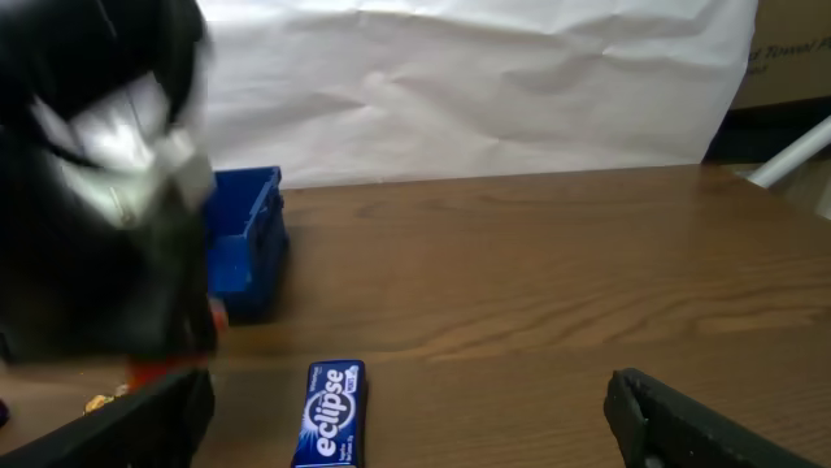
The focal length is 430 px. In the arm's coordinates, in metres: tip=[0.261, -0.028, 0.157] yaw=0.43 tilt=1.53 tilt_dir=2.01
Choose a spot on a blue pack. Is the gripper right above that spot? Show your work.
Blue pack: at (330, 443)
Where the gripper would land: below the picture
Offset right in the picture ≈ -0.056 m
Offset up in the picture ≈ 0.080 m
Picture right, in the arm's axes = (cos(yaw), sin(yaw)) = (cos(0.43), sin(0.43)) = (0.909, 0.417)
Picture up, in the arm's axes = (-sin(yaw), cos(yaw)) = (-0.417, 0.909)
Move = offset right × picture right + offset up × picture up = -0.056 × (0.909, 0.417) + 0.080 × (-0.417, 0.909) = (-0.084, 0.049) m
Target = tip + move = (0.261, -0.028) + (-0.084, 0.049) = (0.177, 0.021) m
Length of the move = √((-0.084)² + 0.049²) = 0.097 m
Lined up (within 0.02 m)? 0.097 ≥ 0.02, so no
